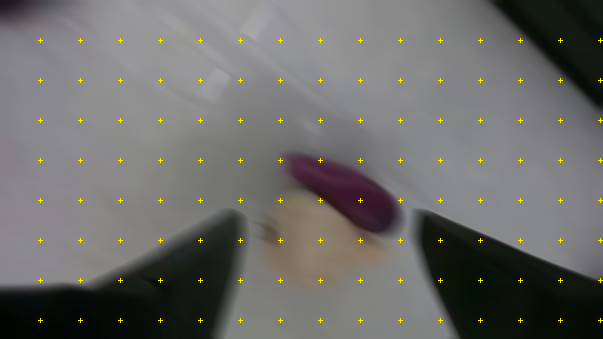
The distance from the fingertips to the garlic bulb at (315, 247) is 2.4 cm.
